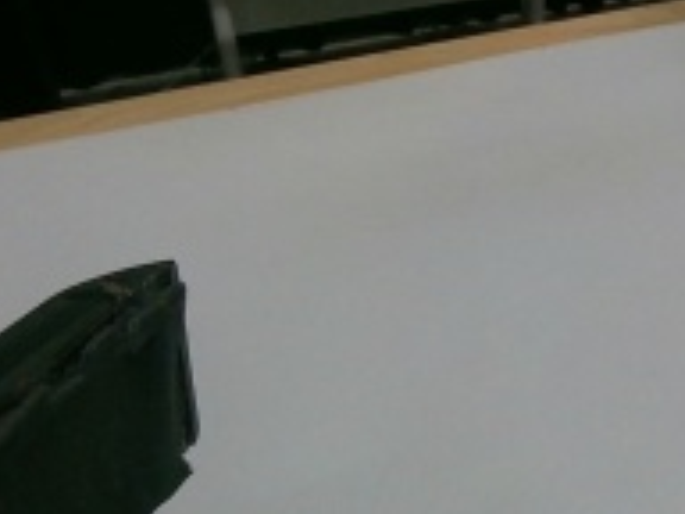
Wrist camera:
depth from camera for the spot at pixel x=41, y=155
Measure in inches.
About 16.7 inches from the camera.
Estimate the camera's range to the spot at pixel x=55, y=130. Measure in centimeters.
The depth is 48.6 centimeters.
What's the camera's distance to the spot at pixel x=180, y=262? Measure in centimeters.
About 32.5 centimeters.
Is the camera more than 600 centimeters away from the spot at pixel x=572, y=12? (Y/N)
N
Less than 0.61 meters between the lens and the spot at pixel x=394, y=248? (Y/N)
Y
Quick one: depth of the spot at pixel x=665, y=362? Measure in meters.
The camera is 0.239 meters from the spot at pixel x=665, y=362.
